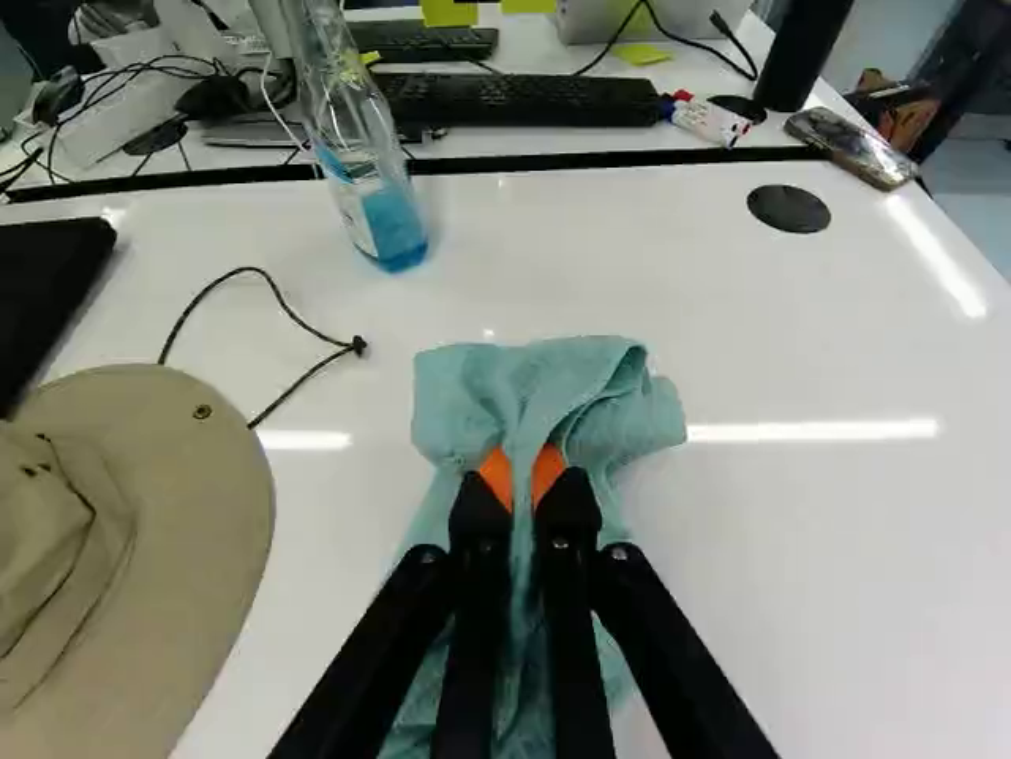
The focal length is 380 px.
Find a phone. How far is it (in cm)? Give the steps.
Pixel: (853, 144)
Opposite edges: (797, 110), (910, 181)
Span in the image = √((910 − 797)² + (181 − 110)²) = 133 px
Actual span ≈ 17.1 cm
Distance from the camera = focal length × actual span / span in the image = 380 × 17.1 / 133 = 48.9 cm
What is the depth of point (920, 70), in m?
1.60
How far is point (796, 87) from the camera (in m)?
0.51
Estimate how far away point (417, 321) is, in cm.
35.2
